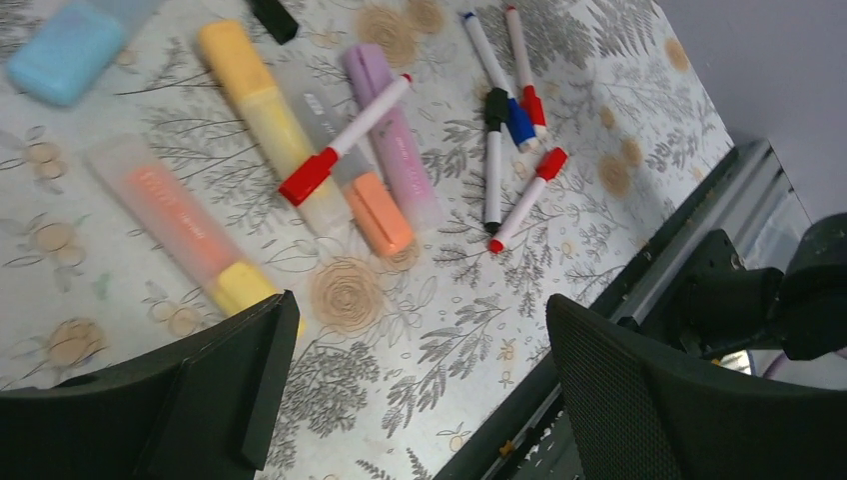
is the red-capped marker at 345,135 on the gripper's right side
nope
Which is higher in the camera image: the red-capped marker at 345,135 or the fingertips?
the red-capped marker at 345,135
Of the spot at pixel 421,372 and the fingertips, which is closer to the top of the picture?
the fingertips
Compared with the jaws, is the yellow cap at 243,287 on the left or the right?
left
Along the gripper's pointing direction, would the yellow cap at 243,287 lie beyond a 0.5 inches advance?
yep
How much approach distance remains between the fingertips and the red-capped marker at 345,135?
4.1 inches
